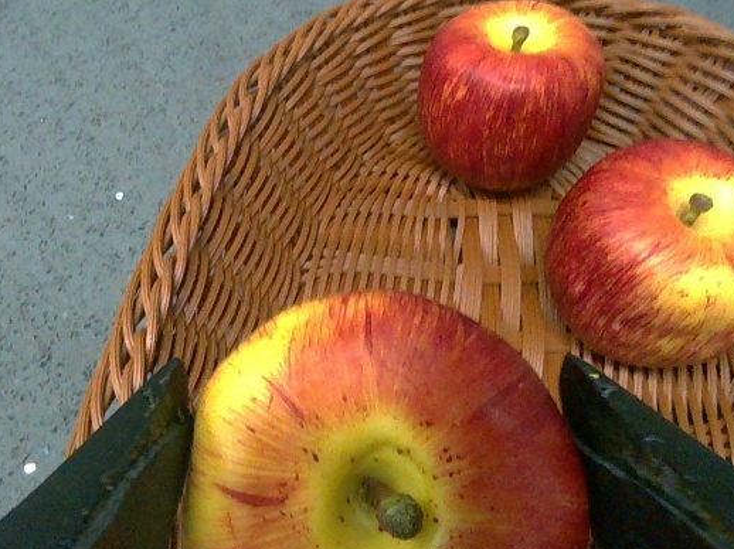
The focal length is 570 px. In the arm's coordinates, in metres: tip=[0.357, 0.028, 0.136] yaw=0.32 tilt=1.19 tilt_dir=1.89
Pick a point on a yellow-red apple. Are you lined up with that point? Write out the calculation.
Yellow-red apple: at (656, 252)
Spot straight below the gripper: (360, 364)
Error right in the image ~ 0.093 m
Error up in the image ~ 0.055 m
Image right, in the arm's axes = (cos(yaw), sin(yaw)) = (cos(0.32), sin(0.32)) = (0.949, 0.315)
Image up, in the arm's axes = (-sin(yaw), cos(yaw)) = (-0.315, 0.949)
Move = error right * image right + error up * image up = 0.093 * (0.949, 0.315) + 0.055 * (-0.315, 0.949) = (0.071, 0.081) m
New position = tip + move = (0.357, 0.028) + (0.071, 0.081) = (0.428, 0.109) m
Distance to move = sqrt(0.071**2 + 0.081**2) = 0.108 m
Lined up (within 0.02 m)? 0.108 >= 0.02, so no
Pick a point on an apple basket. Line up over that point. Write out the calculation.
Apple basket: at (313, 194)
Spot straight below the gripper: (360, 364)
Error right in the image ~ -0.008 m
Error up in the image ~ 0.123 m
Image right, in the arm's axes = (cos(yaw), sin(yaw)) = (cos(0.32), sin(0.32)) = (0.949, 0.315)
Image up, in the arm's axes = (-sin(yaw), cos(yaw)) = (-0.315, 0.949)
Move = error right * image right + error up * image up = -0.008 * (0.949, 0.315) + 0.123 * (-0.315, 0.949) = (-0.046, 0.114) m
New position = tip + move = (0.357, 0.028) + (-0.046, 0.114) = (0.311, 0.142) m
Distance to move = sqrt((-0.046)**2 + 0.114**2) = 0.123 m
Lined up before moving (within 0.02 m)? 0.123 >= 0.02, so no
